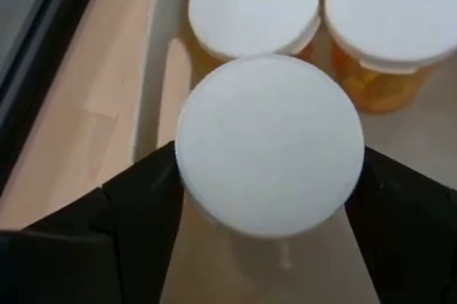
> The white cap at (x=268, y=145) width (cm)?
4.4 centimeters
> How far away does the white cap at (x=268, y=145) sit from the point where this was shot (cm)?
9.0 centimeters
